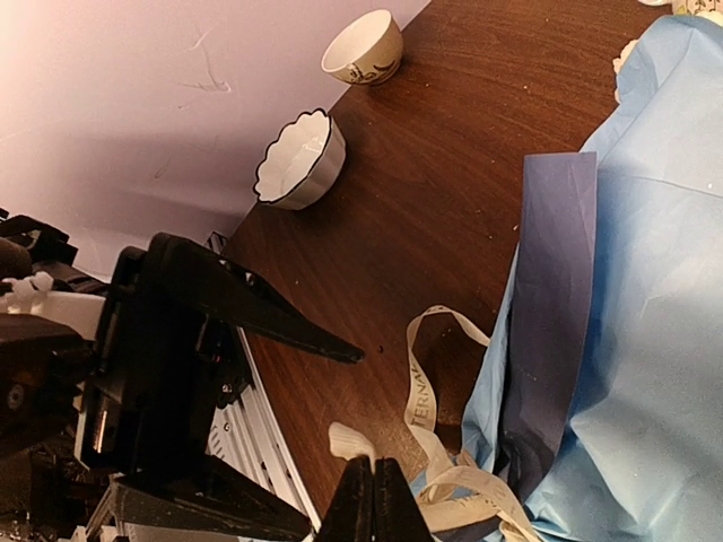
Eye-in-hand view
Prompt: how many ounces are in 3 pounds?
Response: there are 48 ounces in 3 pounds.

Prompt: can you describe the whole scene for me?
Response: a dark wood-grain tabletop sits against a pale, pinkish wall, with two light-coloured bowls near the wall. on the right there's a big piece of light blue material with a darker blue-grey strip along it, and a cream strip with lettering curls beside it. black robotic parts and a silver metal rail fill the lower left.

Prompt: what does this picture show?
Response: it's a tilted view of a dark brown wooden table with two small bowls, some crumpled blue material and a pale printed strip on it, with black gripper parts in front.

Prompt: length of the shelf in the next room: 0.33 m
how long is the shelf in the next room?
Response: the shelf in the next room is 0.33 m long.

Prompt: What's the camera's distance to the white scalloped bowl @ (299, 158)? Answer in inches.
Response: 19.3 in from the camera.

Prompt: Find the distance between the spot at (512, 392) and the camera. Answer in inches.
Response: The camera is 6.9 in from the spot at (512, 392).

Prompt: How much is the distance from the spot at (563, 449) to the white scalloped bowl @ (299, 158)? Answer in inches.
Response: My estimate is 17.7 in.

